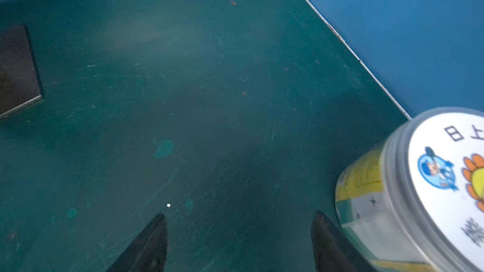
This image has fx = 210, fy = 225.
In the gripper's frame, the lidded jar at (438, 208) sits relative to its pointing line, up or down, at 0.009 metres up.
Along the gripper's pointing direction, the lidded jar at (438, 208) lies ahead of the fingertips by 0.006 metres.
